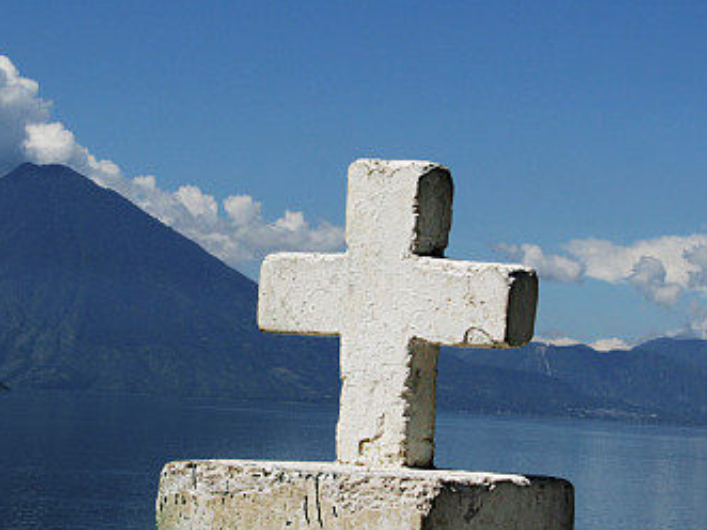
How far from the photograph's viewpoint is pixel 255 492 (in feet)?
14.6

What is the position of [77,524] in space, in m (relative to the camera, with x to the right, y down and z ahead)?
(-12.75, 12.03, 67.89)

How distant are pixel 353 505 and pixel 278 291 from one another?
3.52ft

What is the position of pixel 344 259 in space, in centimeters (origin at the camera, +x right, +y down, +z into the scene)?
(-3, -2, 490)

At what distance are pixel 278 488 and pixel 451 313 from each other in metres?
0.77

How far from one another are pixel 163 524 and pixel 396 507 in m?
0.86

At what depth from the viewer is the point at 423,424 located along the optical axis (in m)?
4.83

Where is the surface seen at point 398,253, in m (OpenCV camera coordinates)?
(0.15, -0.04, 4.76)

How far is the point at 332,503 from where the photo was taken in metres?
4.29

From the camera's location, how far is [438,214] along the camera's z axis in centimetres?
482

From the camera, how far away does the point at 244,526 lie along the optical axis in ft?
14.6

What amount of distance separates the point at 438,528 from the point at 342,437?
33.2 inches

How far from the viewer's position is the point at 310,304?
4.99m

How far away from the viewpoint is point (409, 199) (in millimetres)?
4741

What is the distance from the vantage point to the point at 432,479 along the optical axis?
4206 millimetres

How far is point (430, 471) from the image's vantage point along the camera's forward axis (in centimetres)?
458

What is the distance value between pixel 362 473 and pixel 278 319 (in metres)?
0.97

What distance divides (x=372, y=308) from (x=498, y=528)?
2.85ft
